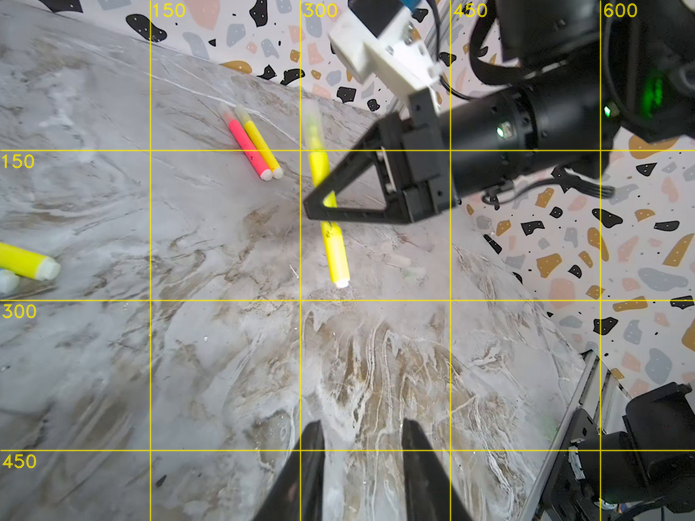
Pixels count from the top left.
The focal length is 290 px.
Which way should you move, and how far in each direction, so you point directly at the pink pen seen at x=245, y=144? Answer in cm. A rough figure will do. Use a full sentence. The alignment correction needed for the pink pen seen at x=245, y=144 in the gripper's own frame is 15 centimeters to the left and 6 centimeters up.
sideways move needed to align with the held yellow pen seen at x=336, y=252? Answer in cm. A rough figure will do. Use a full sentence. The left/right displacement of the held yellow pen seen at x=336, y=252 relative to the tool tip is 2 centimeters to the left.
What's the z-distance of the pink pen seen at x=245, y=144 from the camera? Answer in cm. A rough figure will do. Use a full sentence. Along the camera's viewing axis, the pink pen seen at x=245, y=144 is 38 centimeters out.
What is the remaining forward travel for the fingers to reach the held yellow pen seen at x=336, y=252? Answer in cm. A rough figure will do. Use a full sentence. The gripper's remaining advance to be level with the held yellow pen seen at x=336, y=252 is 15 centimeters.
